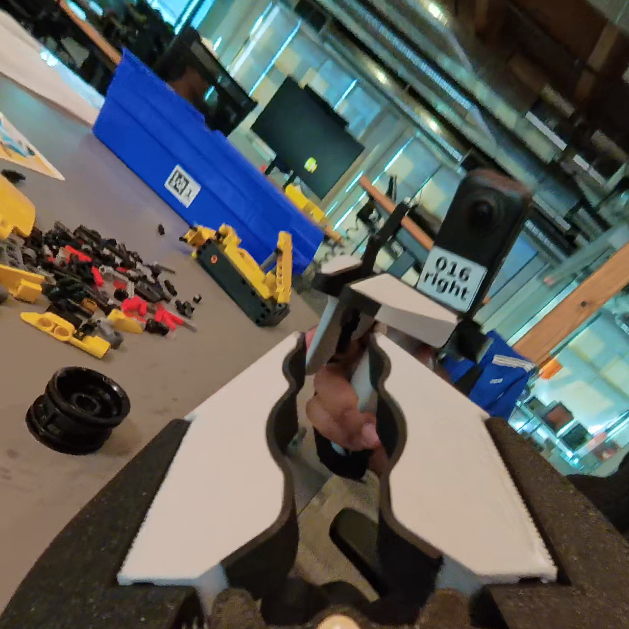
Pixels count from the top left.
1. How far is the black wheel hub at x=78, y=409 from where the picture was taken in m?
0.158 metres
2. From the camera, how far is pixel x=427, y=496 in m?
0.070 metres
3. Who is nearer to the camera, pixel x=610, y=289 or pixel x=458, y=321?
pixel x=458, y=321
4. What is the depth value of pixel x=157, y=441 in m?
0.087 metres
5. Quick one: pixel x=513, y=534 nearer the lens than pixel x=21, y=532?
yep
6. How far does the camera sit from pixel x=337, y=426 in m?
0.229 metres
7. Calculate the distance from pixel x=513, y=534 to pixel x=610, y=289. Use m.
3.048 metres
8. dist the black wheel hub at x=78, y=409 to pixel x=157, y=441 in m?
0.091 metres
